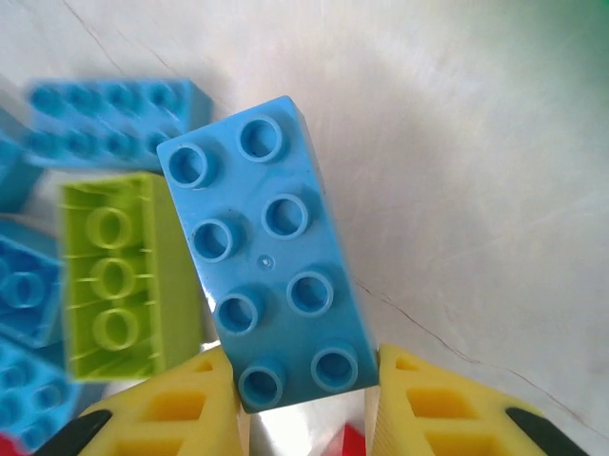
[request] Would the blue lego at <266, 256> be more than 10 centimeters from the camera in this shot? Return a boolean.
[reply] False
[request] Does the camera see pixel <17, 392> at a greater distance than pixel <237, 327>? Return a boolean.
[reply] True
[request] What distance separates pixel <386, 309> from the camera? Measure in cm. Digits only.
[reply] 13.5
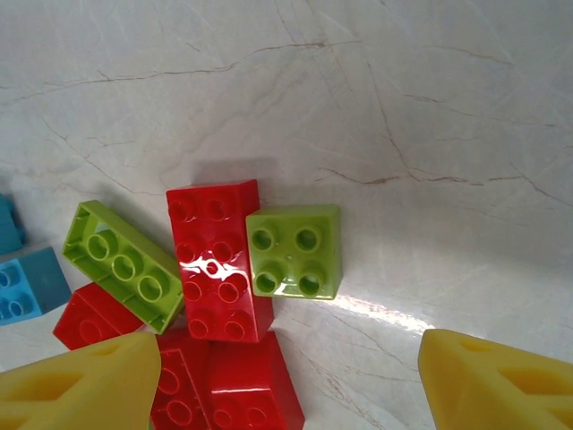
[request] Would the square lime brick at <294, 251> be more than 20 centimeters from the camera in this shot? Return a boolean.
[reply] False
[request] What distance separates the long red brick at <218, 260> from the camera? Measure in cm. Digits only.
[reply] 13.5
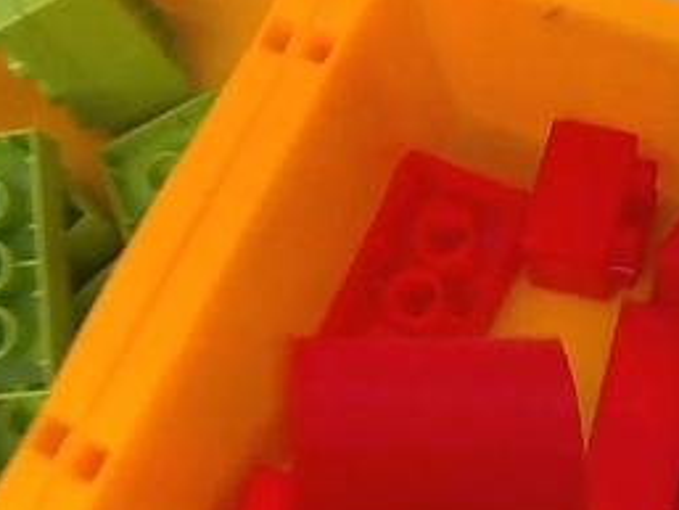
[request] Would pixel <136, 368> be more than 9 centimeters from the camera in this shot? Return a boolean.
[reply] True
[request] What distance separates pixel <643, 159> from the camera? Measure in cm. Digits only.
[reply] 22.9
